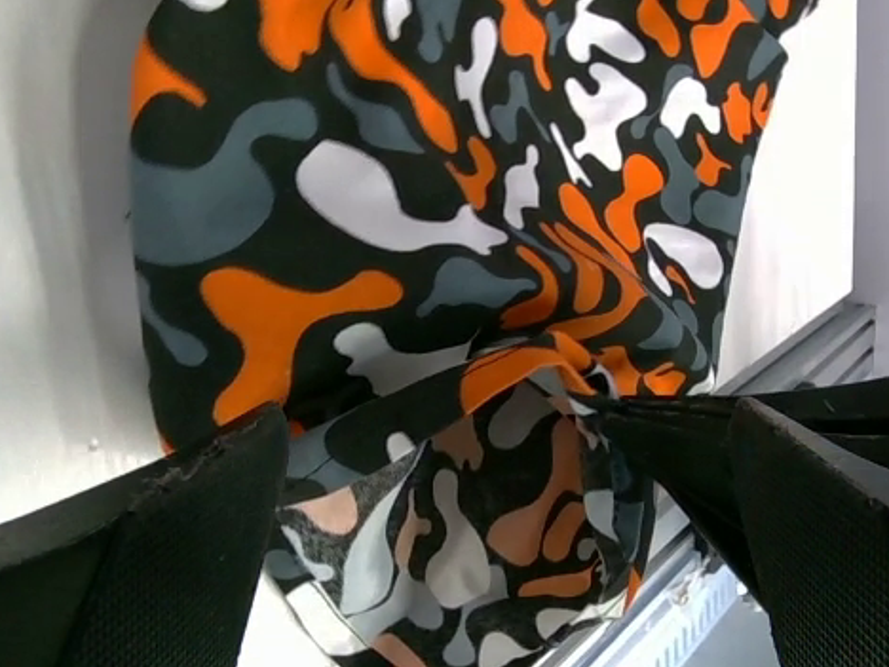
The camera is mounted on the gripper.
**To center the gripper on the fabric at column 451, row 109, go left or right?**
left

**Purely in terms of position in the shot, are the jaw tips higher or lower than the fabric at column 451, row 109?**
lower

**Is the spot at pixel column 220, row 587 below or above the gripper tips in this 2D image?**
below

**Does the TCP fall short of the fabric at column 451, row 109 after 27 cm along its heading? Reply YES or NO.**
NO

